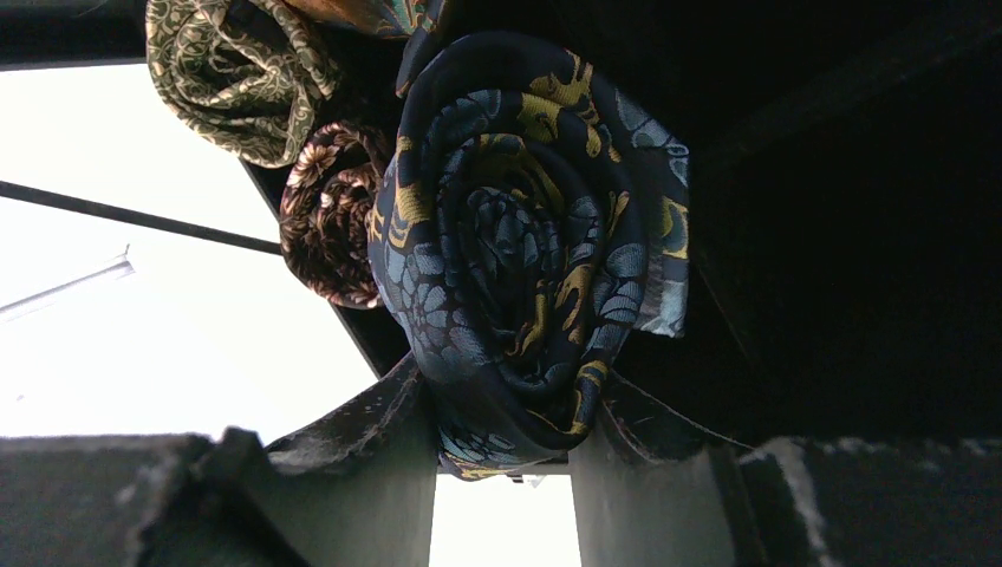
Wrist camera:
The fabric at [531, 213] is approximately 6.8 centimetres in width.
From the viewpoint of this photo, the fabric at [531, 213] is 11.5 centimetres away.
